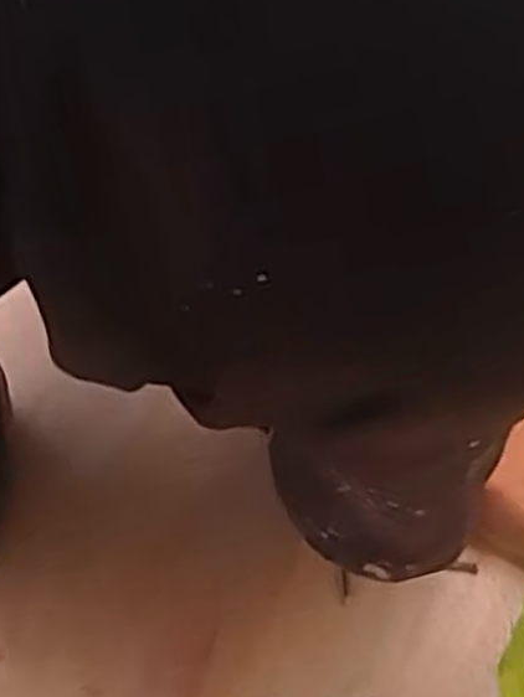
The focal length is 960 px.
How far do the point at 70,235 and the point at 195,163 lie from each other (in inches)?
1.56

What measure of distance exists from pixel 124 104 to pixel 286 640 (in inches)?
10.56

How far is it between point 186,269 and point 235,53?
0.181 feet

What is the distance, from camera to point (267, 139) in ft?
0.801

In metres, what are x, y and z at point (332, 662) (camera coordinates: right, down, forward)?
(0.031, 0.142, 0.423)

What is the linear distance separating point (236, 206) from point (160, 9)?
0.050 metres

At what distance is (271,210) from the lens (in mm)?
247

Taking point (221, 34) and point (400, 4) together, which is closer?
point (400, 4)

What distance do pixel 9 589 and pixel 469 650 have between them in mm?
222

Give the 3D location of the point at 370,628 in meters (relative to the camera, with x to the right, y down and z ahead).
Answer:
(0.050, 0.130, 0.433)

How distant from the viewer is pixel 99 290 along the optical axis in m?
0.263

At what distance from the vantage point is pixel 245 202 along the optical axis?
25.0 cm

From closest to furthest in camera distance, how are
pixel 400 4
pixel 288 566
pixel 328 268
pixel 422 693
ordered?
pixel 400 4 → pixel 328 268 → pixel 422 693 → pixel 288 566

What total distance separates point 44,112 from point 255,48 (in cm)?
5.8

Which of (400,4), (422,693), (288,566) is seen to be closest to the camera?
(400,4)

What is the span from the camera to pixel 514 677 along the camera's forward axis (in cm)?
29.6

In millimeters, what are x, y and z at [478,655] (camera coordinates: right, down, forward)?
(98, 140, 420)

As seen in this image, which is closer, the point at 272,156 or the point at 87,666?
the point at 272,156

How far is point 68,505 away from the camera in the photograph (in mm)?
494

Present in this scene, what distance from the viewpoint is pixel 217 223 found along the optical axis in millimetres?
254

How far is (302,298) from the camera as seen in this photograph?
0.807 ft

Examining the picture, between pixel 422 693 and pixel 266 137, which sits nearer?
pixel 266 137

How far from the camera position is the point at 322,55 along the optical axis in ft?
0.759
